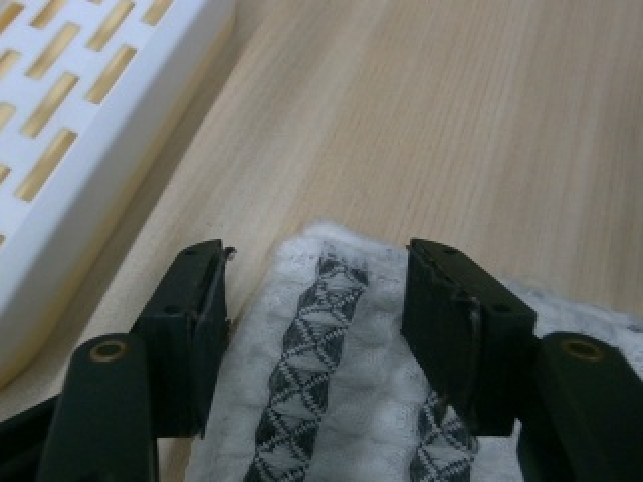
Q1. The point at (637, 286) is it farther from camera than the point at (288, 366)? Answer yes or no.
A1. Yes

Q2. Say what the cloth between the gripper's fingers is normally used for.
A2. Wiping or drying things.

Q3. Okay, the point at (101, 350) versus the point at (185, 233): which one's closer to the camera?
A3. The point at (101, 350)

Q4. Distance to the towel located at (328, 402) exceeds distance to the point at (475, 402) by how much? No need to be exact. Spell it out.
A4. Three centimetres

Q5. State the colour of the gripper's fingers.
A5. The gripper's fingers are black.

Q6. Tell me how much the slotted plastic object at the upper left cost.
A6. Can't tell from the photo.

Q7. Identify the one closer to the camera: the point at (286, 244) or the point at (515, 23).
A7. The point at (286, 244)

